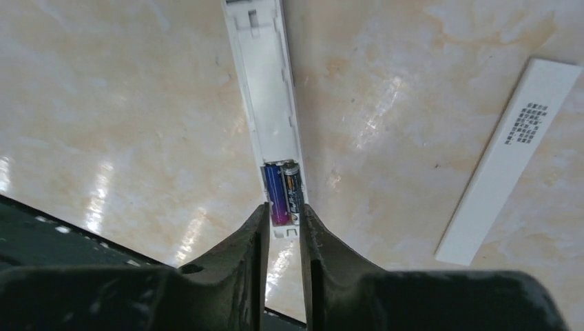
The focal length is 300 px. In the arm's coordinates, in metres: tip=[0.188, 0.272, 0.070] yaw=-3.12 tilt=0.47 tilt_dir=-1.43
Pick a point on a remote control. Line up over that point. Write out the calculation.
Remote control: at (265, 83)
Where the gripper would land: (289, 174)
Gap right in the image ≈ -0.013 m
Gap up in the image ≈ 0.055 m
Image right, in the arm's axes = (cos(yaw), sin(yaw)) = (cos(-3.12), sin(-3.12)) = (-1.000, -0.022)
Image up, in the arm's axes = (-sin(yaw), cos(yaw)) = (0.022, -1.000)
Move = gap right × image right + gap up × image up = -0.013 × (-1.000, -0.022) + 0.055 × (0.022, -1.000) = (0.014, -0.055) m
Target = tip + move = (0.188, 0.272) + (0.014, -0.055) = (0.202, 0.217) m
Distance to move = √(0.014² + (-0.055)²) = 0.057 m
Lined up before the move (within 0.02 m)? 0.057 ≥ 0.02, so no
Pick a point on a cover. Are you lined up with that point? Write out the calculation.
Cover: at (510, 158)
Where the gripper would land: (289, 174)
Gap right in the image ≈ 0.146 m
Gap up in the image ≈ 0.007 m
Image right, in the arm's axes = (cos(yaw), sin(yaw)) = (cos(-3.12), sin(-3.12)) = (-1.000, -0.022)
Image up, in the arm's axes = (-sin(yaw), cos(yaw)) = (0.022, -1.000)
Move = gap right × image right + gap up × image up = 0.146 × (-1.000, -0.022) + 0.007 × (0.022, -1.000) = (-0.146, -0.010) m
Target = tip + move = (0.188, 0.272) + (-0.146, -0.010) = (0.042, 0.262) m
Distance to move = √((-0.146)² + (-0.010)²) = 0.146 m
Lined up (within 0.02 m)? 0.146 ≥ 0.02, so no
